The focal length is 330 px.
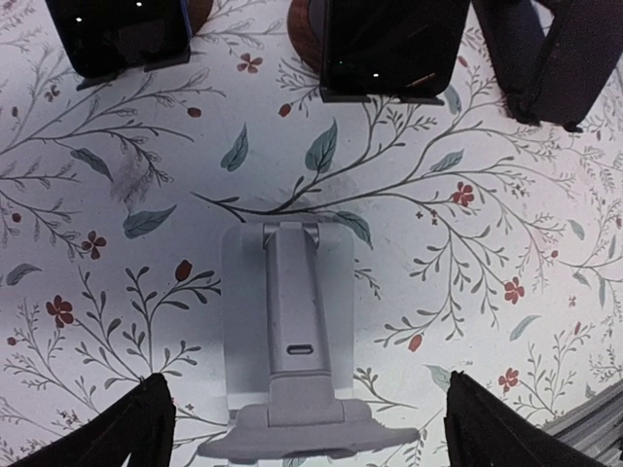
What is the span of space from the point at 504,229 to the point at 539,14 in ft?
0.709

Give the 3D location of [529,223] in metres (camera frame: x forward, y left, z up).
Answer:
(0.190, -0.148, 0.004)

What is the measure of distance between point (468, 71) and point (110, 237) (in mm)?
244

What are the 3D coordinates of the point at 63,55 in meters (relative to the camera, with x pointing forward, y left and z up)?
(0.155, 0.159, 0.113)

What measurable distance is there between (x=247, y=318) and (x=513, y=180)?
186mm

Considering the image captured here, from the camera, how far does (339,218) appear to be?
0.566 ft

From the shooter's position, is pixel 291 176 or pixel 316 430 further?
pixel 291 176

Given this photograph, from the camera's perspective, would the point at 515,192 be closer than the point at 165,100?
No

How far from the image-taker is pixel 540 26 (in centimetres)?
19.9

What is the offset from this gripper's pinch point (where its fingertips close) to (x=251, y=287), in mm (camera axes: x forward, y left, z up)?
(70, 29, 22)

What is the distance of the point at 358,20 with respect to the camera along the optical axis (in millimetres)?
132

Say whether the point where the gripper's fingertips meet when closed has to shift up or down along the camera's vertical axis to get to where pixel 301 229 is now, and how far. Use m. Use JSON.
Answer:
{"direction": "up", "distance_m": 0.052}

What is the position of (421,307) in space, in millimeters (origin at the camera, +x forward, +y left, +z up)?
(176, -64, -45)

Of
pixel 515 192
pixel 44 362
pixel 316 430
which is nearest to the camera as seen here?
pixel 316 430

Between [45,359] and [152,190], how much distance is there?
4.93 inches

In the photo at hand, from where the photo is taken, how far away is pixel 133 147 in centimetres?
16.0

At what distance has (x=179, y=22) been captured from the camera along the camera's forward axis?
13.7 centimetres

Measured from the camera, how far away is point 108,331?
0.152 metres

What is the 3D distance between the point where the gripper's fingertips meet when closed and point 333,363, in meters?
0.078

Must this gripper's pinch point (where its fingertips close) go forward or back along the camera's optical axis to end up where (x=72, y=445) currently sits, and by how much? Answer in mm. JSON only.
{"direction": "back", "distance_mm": 44}

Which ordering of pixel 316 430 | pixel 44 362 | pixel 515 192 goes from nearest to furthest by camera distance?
pixel 316 430
pixel 44 362
pixel 515 192

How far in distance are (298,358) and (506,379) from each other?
0.552ft

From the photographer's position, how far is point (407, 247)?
17.7 centimetres

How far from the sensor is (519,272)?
0.187 metres

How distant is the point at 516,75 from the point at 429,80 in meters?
0.093

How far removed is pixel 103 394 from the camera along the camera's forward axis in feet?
0.489

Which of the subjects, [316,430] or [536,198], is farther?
[536,198]
